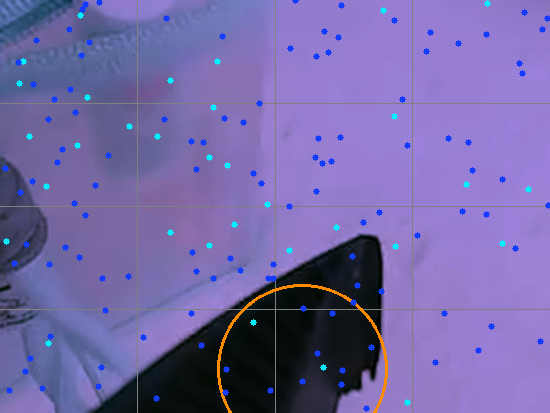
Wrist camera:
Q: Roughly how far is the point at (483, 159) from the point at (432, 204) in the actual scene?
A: 31 millimeters
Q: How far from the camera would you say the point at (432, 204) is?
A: 386 millimeters
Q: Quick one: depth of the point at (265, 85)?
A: 401 millimeters
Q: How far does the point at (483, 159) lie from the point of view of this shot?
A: 393 millimeters
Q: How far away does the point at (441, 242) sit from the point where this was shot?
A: 381 millimeters
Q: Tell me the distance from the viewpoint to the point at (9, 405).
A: 357 millimeters
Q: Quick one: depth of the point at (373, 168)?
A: 390 millimeters
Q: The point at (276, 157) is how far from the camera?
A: 390 millimeters
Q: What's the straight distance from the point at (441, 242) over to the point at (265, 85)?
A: 98 millimeters
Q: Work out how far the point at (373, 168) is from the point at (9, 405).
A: 157 millimeters
